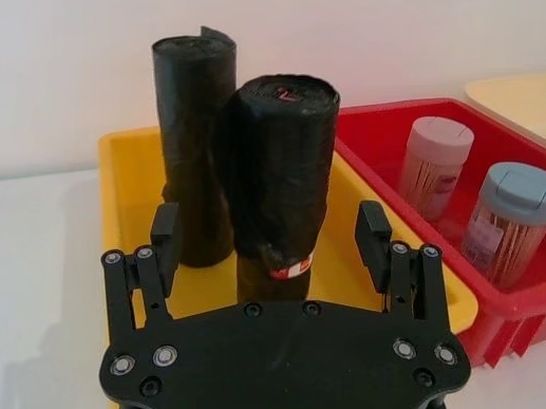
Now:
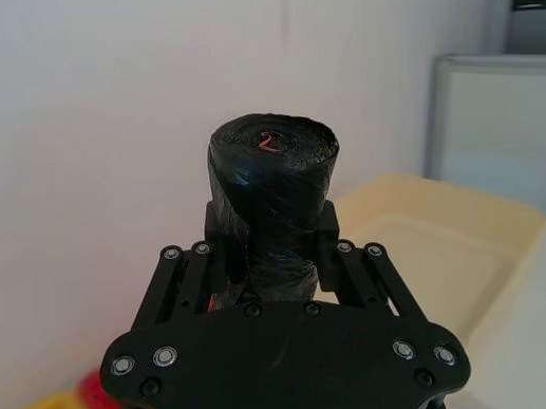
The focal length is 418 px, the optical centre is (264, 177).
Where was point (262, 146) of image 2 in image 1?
moved
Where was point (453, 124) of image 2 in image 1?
out of view
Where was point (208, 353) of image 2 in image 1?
on the gripper
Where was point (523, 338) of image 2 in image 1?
out of view
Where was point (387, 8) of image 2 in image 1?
out of view
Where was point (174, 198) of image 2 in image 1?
out of view
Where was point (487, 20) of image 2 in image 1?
out of view
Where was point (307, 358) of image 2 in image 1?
on the gripper
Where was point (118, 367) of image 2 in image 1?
on the gripper
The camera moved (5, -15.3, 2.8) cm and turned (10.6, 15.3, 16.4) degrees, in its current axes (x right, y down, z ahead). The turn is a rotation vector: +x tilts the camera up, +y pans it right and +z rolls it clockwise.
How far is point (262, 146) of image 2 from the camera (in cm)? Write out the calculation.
Same point in image 1: it moved, so can't triangulate
Depth by eye ≈ 15.6 cm
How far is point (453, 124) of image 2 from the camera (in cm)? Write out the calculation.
Same point in image 1: out of view, so can't triangulate
Depth by eye ≈ 85.3 cm
